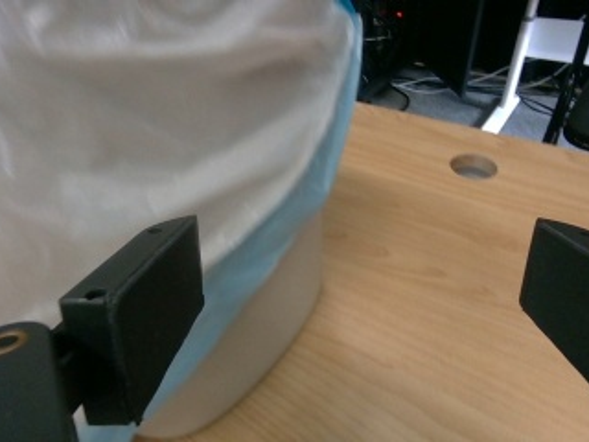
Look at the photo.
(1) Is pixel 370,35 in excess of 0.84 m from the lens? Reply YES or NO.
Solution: YES
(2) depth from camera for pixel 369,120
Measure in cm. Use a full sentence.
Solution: From the lens, pixel 369,120 is about 52 cm away.
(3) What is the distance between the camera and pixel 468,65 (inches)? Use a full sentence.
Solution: Measured from the camera, pixel 468,65 is 61 in away.
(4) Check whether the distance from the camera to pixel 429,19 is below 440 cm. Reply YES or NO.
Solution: YES
